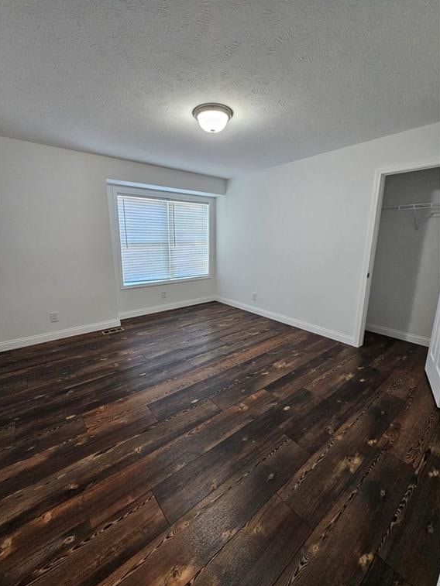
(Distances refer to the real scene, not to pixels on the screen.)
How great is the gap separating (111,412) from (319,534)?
163cm

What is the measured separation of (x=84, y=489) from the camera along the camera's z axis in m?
1.38

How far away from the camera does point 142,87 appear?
1.73 metres

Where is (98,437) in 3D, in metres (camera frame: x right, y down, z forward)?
(-0.89, 1.07, 1.74)

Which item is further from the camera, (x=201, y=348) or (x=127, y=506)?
(x=201, y=348)

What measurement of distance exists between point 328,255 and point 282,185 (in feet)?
4.37

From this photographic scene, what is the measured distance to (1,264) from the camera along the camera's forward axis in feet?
9.33

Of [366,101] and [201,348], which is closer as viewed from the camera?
[366,101]

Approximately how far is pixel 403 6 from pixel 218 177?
362 cm

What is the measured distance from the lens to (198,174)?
168 inches

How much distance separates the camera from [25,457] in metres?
1.58

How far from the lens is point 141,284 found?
14.1 feet

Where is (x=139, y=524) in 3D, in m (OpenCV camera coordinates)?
(-0.41, 1.18, 1.21)

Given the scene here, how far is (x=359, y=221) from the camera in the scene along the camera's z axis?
2929mm

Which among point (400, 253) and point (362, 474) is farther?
point (400, 253)

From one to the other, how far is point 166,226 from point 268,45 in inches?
133

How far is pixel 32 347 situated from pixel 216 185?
13.0ft

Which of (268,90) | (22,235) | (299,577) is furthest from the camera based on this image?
(22,235)

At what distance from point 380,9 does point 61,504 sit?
3009 millimetres

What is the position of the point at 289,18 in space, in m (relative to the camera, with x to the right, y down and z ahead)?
(0.35, -1.37, 1.16)

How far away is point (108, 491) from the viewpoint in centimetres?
137

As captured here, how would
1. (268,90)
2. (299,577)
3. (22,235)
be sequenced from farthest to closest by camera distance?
(22,235)
(268,90)
(299,577)

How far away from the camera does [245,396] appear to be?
7.12ft
